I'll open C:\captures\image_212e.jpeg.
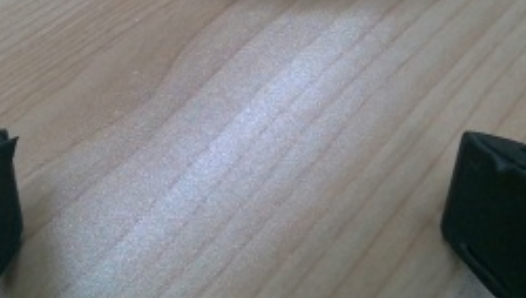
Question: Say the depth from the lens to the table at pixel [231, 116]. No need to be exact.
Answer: 11 cm

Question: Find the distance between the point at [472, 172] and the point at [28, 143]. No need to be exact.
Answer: 9 cm

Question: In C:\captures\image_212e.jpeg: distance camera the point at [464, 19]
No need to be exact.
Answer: 13 cm

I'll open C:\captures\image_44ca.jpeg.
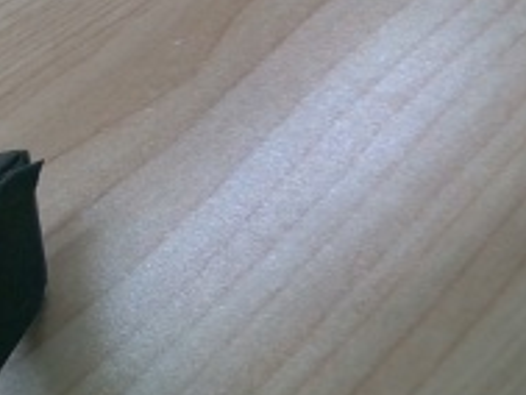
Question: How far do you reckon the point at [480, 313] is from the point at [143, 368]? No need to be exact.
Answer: 5 cm

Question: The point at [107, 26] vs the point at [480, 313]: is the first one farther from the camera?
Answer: yes

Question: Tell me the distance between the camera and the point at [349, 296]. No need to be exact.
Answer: 10 cm

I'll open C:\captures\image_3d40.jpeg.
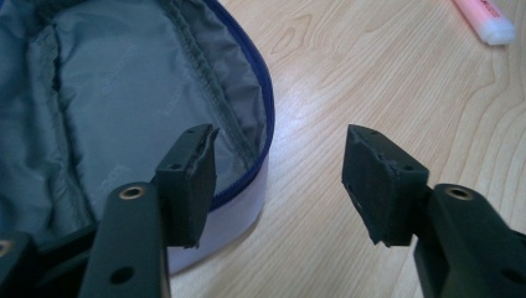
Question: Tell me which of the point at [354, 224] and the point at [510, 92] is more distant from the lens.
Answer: the point at [510, 92]

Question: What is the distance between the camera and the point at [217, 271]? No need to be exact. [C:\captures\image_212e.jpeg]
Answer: 9 cm

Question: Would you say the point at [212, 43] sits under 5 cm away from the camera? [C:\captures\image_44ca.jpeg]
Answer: no

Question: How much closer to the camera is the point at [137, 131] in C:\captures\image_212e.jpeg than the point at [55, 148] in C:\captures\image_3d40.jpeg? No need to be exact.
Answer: 5 cm

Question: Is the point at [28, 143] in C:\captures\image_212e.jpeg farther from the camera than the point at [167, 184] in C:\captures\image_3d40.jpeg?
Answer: yes

